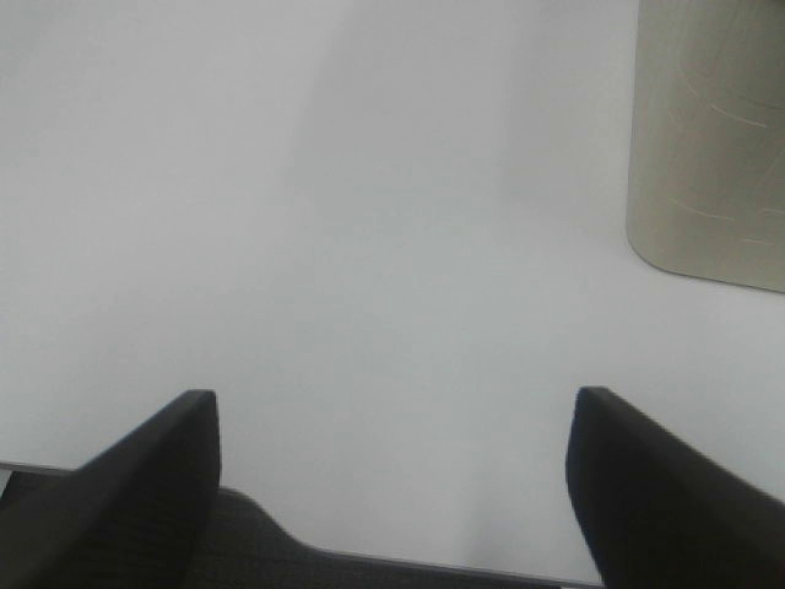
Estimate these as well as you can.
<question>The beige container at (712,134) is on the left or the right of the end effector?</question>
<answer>Right</answer>
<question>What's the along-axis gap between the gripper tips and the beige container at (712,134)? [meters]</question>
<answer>0.197 meters</answer>
